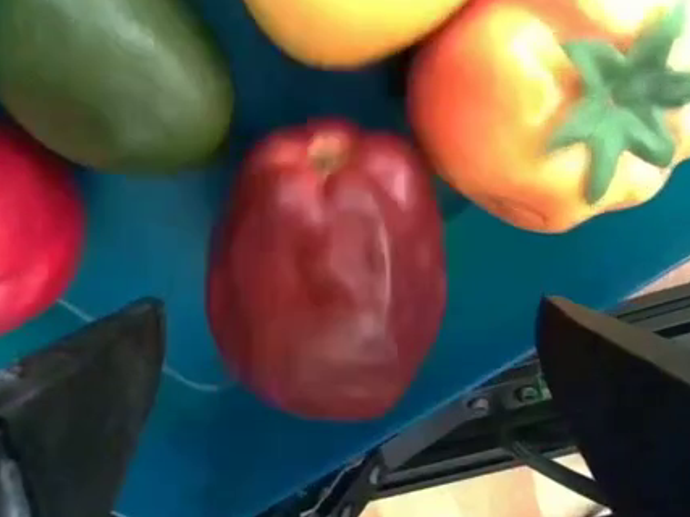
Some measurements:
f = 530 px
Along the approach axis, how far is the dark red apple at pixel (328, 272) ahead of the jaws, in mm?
27 mm

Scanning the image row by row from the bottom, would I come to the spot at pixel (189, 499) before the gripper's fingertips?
yes

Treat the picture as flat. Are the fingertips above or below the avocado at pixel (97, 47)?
below

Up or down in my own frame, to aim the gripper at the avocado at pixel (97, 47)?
up

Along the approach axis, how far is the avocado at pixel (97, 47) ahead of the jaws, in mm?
32 mm

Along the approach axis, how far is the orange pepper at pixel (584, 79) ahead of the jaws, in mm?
27 mm

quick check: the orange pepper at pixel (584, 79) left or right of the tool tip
right

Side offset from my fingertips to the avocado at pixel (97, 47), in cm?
5.8 cm left

